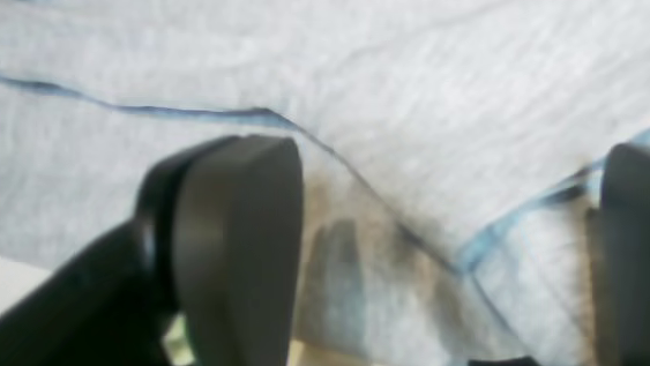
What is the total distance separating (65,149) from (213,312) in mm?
145

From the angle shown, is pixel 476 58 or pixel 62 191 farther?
pixel 62 191

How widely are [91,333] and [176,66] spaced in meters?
0.131

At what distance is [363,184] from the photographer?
0.163 metres

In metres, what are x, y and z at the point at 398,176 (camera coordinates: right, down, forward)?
(0.019, -0.002, 0.155)

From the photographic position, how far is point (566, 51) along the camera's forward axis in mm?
147

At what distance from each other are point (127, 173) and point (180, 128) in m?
0.021

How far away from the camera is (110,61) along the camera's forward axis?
20.8cm

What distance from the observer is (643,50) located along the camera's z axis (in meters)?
0.139

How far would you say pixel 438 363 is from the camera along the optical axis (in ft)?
0.487

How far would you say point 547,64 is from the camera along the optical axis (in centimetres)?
14.8

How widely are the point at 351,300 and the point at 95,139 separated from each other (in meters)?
0.099

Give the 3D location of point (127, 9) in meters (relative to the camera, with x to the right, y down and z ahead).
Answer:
(-0.059, -0.053, 0.215)

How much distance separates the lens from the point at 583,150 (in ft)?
0.448

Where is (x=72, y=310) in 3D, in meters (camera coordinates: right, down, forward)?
(-0.028, 0.015, 0.077)

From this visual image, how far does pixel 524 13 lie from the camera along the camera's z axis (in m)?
0.154

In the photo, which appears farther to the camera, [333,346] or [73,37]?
[73,37]

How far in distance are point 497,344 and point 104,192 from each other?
12.6 centimetres

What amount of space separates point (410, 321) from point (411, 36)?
0.073 meters

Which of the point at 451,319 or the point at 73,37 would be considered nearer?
the point at 451,319

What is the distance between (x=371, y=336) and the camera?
6.17 inches
